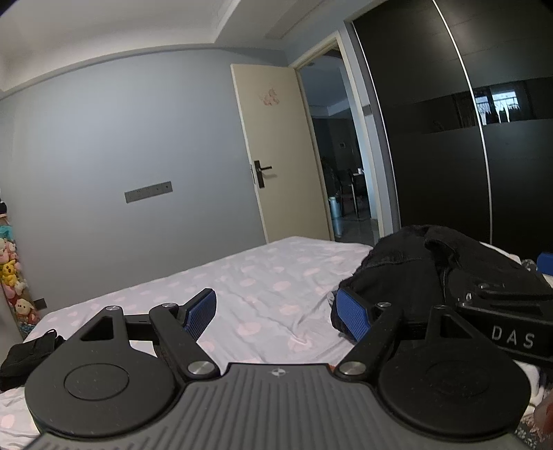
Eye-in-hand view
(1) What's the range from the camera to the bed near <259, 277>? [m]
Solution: Its depth is about 1.03 metres.
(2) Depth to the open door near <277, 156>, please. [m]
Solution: It's about 2.14 metres away.
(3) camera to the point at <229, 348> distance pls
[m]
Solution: Estimated at 0.58 metres.
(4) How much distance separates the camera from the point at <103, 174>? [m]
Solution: 1.55 metres.
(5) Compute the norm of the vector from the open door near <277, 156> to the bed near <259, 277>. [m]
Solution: About 1.38 metres, straight-line.
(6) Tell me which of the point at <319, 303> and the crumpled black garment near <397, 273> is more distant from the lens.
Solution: The point at <319, 303> is the farther one.
